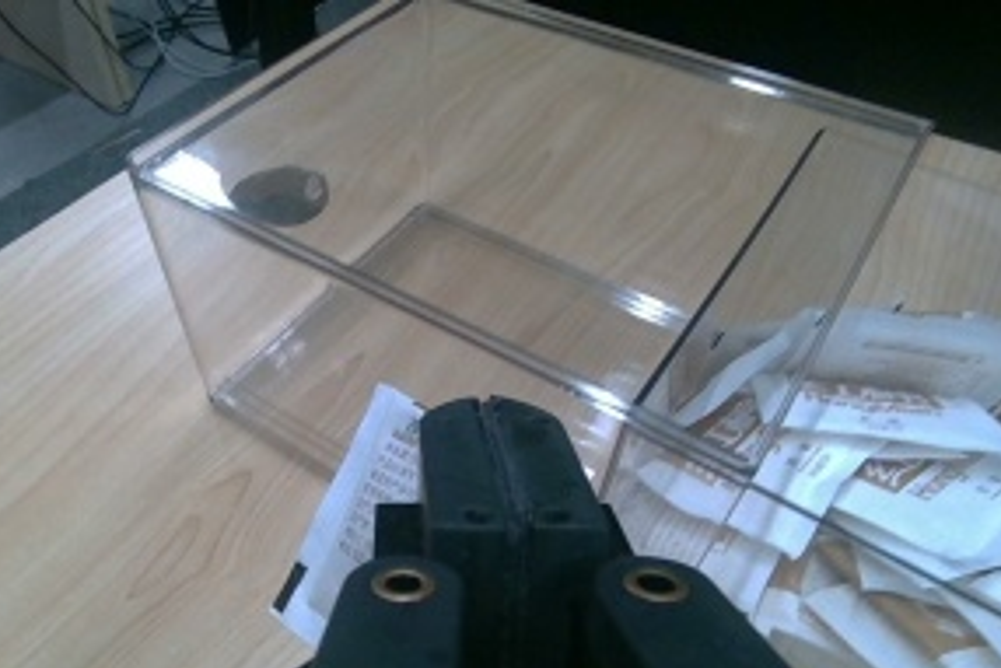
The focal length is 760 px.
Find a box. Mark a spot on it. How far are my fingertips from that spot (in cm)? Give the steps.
Where the fingertips would meet: at (471, 470), depth ~ 11.4 cm
Box: at (505, 194), depth ~ 35.0 cm
Ahead = object depth - fingertip depth = 35.0 - 11.4 = 23.6 cm
Right of the fingertips ~ 3.6 cm
Down from the fingertips ~ -11.2 cm
Distance = sqrt(ahead**2 + right**2 + down**2) = sqrt(23.6**2 + 3.6**2 + (-11.2)**2) = 26.4 cm
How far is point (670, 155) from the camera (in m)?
0.286
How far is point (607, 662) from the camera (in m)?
0.069
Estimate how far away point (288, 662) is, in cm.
24.1
